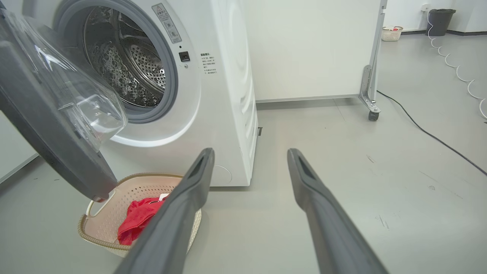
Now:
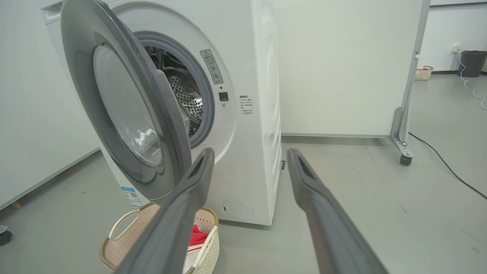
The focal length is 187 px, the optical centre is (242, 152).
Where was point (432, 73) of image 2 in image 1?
[402, 33]
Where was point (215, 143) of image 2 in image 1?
[182, 112]
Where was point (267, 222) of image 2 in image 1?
[245, 183]
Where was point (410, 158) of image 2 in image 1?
[377, 113]
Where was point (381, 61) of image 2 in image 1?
[349, 17]
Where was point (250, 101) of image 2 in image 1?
[213, 58]
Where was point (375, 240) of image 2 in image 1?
[344, 189]
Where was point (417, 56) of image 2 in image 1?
[383, 11]
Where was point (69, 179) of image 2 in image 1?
[39, 168]
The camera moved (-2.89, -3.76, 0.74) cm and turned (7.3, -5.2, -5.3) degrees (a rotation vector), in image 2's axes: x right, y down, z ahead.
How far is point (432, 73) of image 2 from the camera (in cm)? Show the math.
Same point in image 1: (402, 33)
Lens distortion: too large to triangulate
Estimated depth ≈ 259.8 cm
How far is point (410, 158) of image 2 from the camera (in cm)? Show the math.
Same point in image 1: (377, 113)
Lens distortion: too large to triangulate
Estimated depth ≈ 81.8 cm
